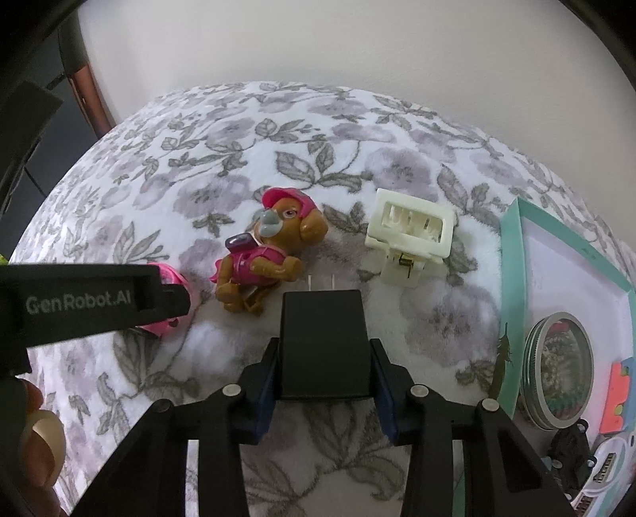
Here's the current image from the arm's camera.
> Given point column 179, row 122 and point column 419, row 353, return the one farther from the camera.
point column 179, row 122
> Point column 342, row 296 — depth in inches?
around 4.5 inches
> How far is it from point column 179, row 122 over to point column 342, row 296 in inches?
around 15.4 inches
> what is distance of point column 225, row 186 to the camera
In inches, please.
around 7.5 inches
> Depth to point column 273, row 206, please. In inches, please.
around 5.4 inches
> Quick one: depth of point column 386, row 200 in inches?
around 5.4 inches
